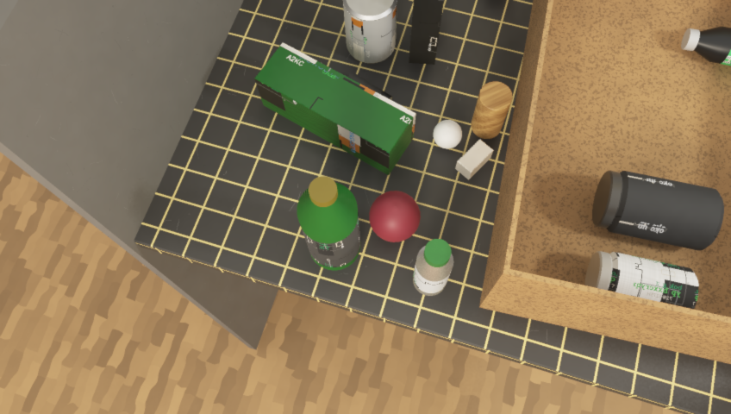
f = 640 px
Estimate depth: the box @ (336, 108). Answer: 33.4 inches.
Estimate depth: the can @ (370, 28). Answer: 34.4 inches.
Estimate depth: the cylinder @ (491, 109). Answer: 32.8 inches.
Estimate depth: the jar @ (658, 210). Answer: 30.8 inches.
